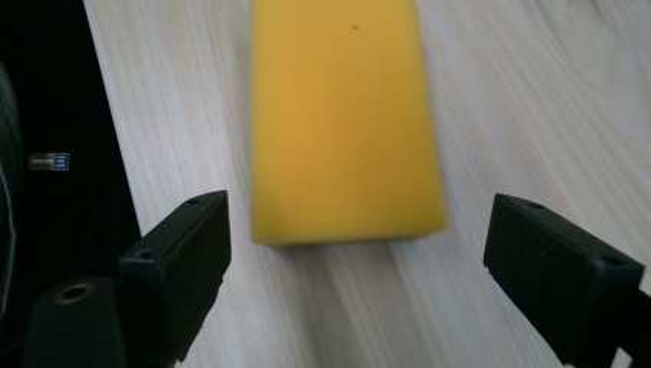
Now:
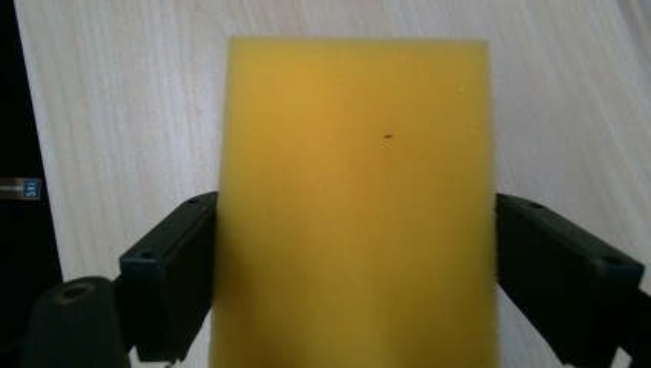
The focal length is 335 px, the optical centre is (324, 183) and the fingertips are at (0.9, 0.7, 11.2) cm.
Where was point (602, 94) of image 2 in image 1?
[500, 23]
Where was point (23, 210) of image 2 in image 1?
[54, 179]
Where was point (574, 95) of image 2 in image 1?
[482, 25]
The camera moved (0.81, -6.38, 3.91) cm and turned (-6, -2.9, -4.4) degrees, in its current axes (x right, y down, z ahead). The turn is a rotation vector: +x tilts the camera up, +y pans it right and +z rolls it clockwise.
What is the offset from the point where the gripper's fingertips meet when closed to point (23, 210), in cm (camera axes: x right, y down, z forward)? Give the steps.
Same point in image 1: (54, 179)
Lens distortion: small
Corrected for the turn = (54, 179) rotated by (6, 2.9, 4.4) degrees = (81, 125)
Parallax in y = 125 - 210 = -85 px
Pixels from centre = 125 - 183 = -58 px
Depth = (focal length * move down - pixels from centre * move ahead) / parallax = (335 * (-6.38) - (-58) * 3.91) / (-85) = (-2137.3 - (-226.78)) / (-85) = -1910.52 / (-85) = 22.5 cm
Right of the camera ≈ -20.4 cm
Down from the camera ≈ 1.9 cm
Offset = (right, down, depth) - fingertips = (-20.4, 1.9, 22.5) - (0.9, 0.7, 11.2) = (-21.3, 1.2, 11.3) cm
Between the fingers? no
